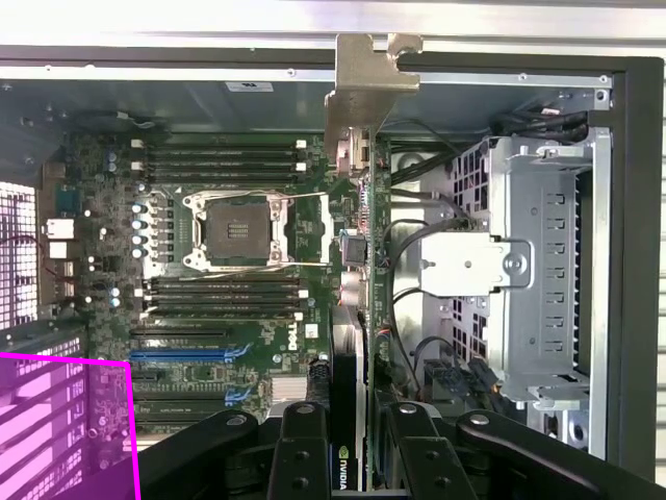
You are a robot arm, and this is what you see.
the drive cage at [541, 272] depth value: 31 cm
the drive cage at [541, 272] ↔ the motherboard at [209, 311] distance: 29 cm
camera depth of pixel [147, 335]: 38 cm
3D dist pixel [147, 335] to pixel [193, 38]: 29 cm
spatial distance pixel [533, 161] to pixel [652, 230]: 8 cm
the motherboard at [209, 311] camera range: 38 cm
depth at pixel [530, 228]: 31 cm
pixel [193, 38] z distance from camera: 40 cm
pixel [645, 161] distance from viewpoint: 24 cm
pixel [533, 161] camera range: 27 cm
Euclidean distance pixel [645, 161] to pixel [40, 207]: 45 cm
